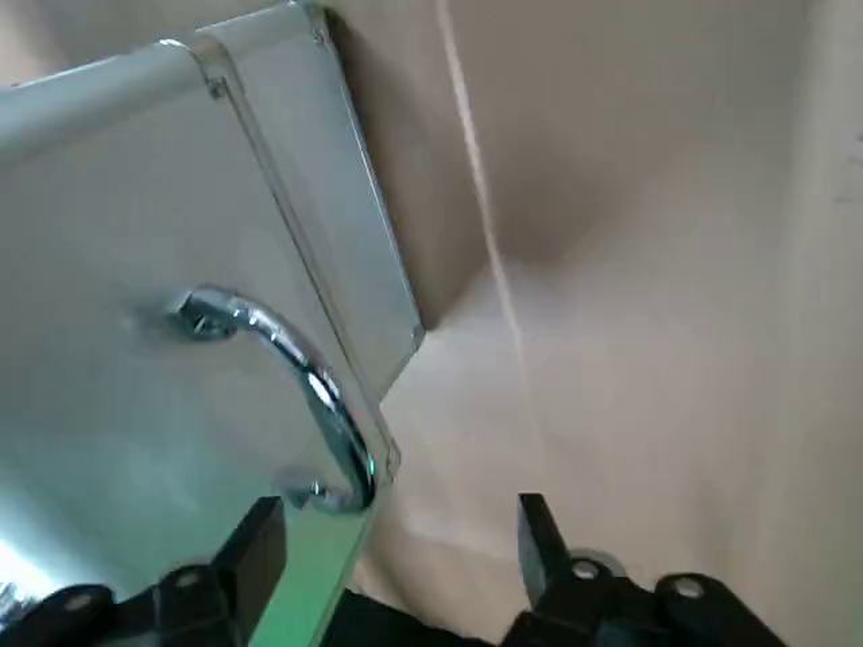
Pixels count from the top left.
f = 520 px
**Looking at this frame, how far are the fingertips from the curved metal handle? Use a full sentence.**
Right now, the curved metal handle is 9.0 centimetres from the gripper tips.

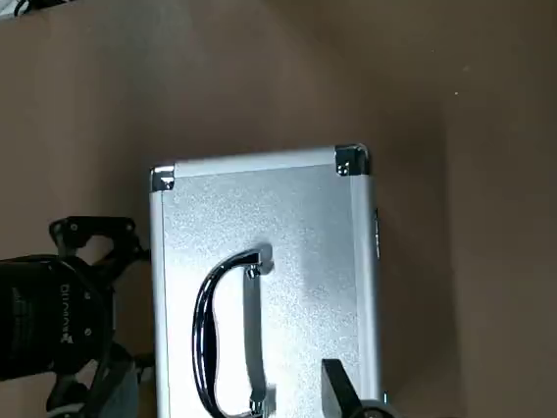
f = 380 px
**Looking at this frame, how far are the fingertips from the curved metal handle? Use a full sentence.**
Right now, the curved metal handle is 9.9 centimetres from the gripper tips.

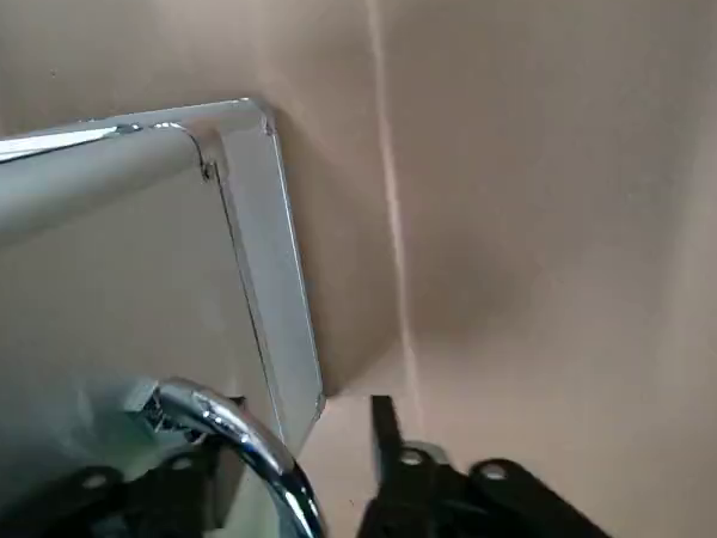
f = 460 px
**Looking at this frame, how far are the fingertips from the curved metal handle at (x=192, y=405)? Use a full sentence.**
Right now, the curved metal handle is 4.0 centimetres from the gripper tips.

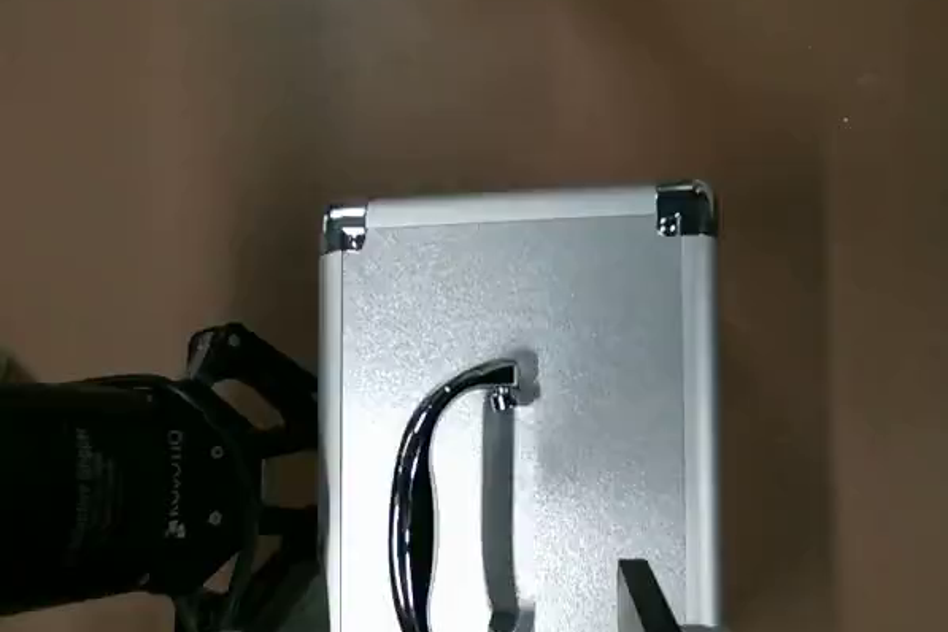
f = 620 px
**Looking at this frame, how far are the fingertips from the curved metal handle? Use a full sentence.**
Right now, the curved metal handle is 7.4 centimetres from the gripper tips.

